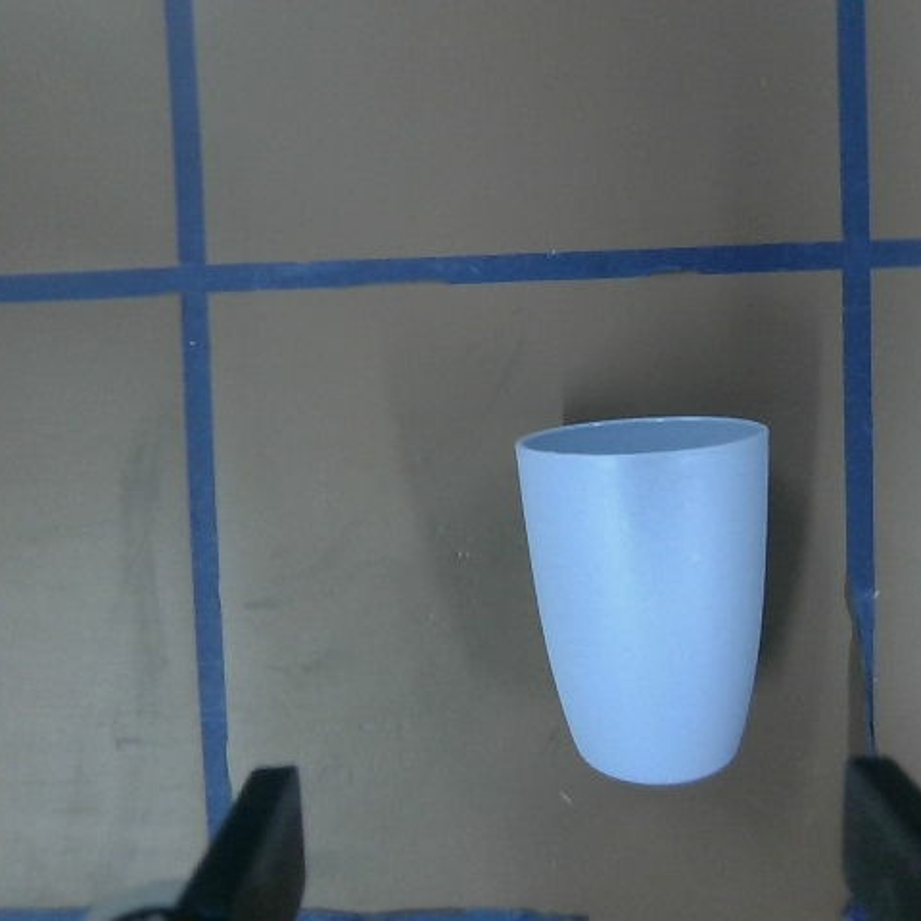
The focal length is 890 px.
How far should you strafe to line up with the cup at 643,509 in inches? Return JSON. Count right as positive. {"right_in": 1.1}
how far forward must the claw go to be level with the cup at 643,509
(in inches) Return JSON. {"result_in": 3.8}
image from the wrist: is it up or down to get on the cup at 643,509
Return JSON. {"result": "up"}
